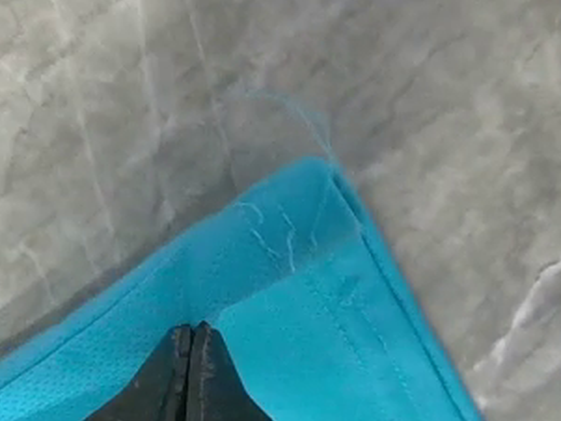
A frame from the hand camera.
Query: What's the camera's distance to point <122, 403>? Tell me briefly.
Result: Somewhere near 9.9cm.
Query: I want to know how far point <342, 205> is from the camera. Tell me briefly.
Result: Close to 18.7cm.
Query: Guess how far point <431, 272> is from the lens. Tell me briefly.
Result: Approximately 20.2cm.
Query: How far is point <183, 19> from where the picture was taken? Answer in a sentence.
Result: The depth is 16.7cm.
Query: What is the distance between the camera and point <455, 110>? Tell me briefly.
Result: Maybe 19.2cm.
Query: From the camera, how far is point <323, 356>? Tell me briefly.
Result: Roughly 19.6cm from the viewpoint.
